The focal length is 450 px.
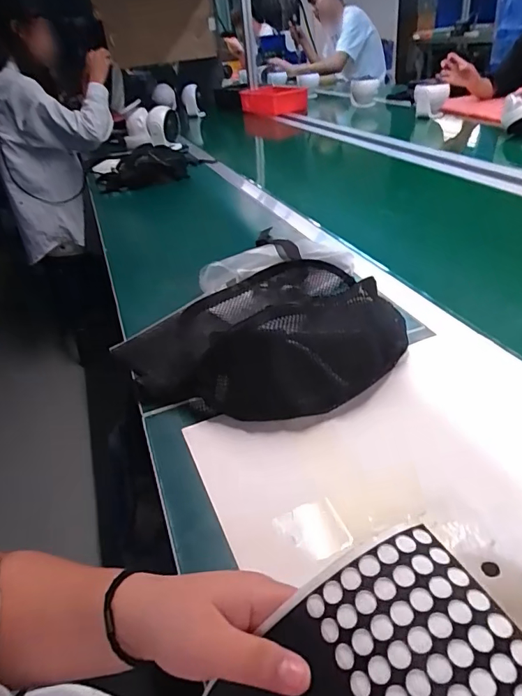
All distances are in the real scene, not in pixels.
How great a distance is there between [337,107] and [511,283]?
190.7 centimetres

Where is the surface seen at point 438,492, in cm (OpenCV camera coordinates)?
(15.2, 12.4, 39.0)

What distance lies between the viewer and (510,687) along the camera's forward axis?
0.190 meters

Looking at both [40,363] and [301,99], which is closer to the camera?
[40,363]

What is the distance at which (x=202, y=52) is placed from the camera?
8.125 feet

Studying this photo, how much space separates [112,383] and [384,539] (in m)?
1.786

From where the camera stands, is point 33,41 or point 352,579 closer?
point 352,579

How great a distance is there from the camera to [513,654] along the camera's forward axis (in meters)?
0.198

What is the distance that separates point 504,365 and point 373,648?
36.2 cm

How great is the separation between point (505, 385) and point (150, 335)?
0.409m

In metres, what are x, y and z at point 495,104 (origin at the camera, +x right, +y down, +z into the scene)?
(0.889, -0.924, 1.728)

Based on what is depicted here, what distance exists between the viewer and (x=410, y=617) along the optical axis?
21.4 cm

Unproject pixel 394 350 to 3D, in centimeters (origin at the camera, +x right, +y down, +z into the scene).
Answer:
(14.1, 0.3, 48.1)

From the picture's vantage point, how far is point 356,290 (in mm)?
524

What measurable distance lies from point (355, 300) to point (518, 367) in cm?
18.3

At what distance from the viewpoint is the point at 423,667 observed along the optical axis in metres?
0.201

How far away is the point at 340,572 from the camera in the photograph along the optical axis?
236 millimetres

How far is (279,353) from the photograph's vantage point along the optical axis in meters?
0.424

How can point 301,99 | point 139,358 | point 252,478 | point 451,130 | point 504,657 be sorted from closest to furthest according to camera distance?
point 504,657 → point 252,478 → point 139,358 → point 451,130 → point 301,99

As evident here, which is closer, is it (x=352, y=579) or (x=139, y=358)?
(x=352, y=579)

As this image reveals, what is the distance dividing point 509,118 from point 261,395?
50.30 inches

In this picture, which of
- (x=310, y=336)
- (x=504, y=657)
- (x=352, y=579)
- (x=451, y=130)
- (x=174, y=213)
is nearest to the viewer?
(x=504, y=657)

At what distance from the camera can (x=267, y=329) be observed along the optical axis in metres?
0.440
